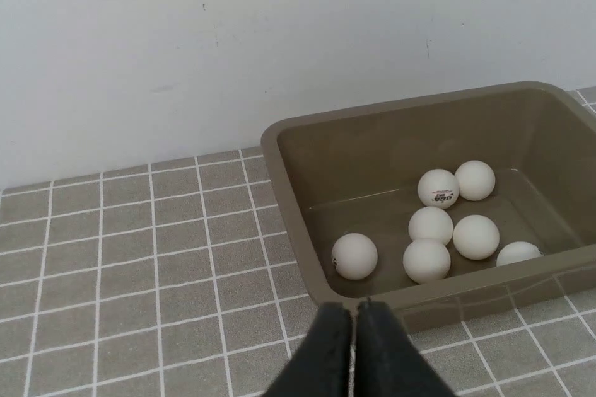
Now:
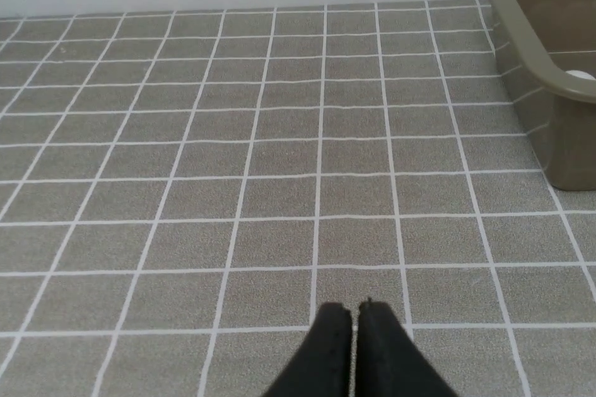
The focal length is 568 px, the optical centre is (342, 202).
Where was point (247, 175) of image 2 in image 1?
[96, 382]
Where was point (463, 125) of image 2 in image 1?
[280, 288]
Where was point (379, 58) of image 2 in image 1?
[204, 221]
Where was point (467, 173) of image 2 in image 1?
[286, 341]
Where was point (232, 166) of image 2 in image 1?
[81, 374]
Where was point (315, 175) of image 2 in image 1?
[158, 369]
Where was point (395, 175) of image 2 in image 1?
[227, 355]
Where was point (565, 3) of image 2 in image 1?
[348, 163]
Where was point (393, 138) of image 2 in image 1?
[223, 314]
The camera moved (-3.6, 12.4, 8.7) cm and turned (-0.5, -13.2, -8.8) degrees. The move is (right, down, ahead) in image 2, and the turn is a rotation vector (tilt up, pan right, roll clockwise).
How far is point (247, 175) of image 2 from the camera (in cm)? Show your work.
Same point in image 1: (96, 382)
Lens distortion: small
Corrected for the turn = (96, 382) rotated by (0.5, 13.2, 8.8) degrees = (218, 337)
Parallax in y = 337 - 175 = 162 px
Pixels from centre = 337 - 202 = 135 px
Depth = (focal length * move down - pixels from centre * move ahead) / parallax = (568 * 12.4 - 135 * 8.7) / 162 = (7043.2 - 1174.5) / 162 = 5868.7 / 162 = 36.2 cm
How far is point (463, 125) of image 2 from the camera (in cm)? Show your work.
Same point in image 1: (280, 288)
Lens distortion: small
Corrected for the turn = (280, 288) rotated by (0.5, 13.2, 8.8) degrees = (399, 282)
Parallax in y = 282 - 125 = 157 px
Pixels from centre = 282 - 202 = 80 px
Depth = (focal length * move down - pixels from centre * move ahead) / parallax = (568 * 12.4 - 80 * 8.7) / 157 = (7043.2 - 696) / 157 = 6347.2 / 157 = 40.4 cm
